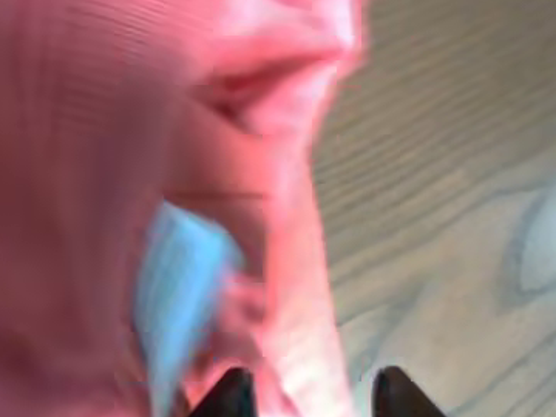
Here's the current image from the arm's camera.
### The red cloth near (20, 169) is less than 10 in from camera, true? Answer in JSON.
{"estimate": true}

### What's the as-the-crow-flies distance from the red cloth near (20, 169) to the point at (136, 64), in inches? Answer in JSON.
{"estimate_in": 1.8}

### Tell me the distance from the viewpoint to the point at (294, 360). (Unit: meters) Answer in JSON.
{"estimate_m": 0.181}

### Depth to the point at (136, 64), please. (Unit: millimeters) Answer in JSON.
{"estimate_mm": 159}

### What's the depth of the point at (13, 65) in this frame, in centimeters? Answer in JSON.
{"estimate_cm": 14.8}

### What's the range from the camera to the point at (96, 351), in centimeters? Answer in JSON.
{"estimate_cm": 15.6}

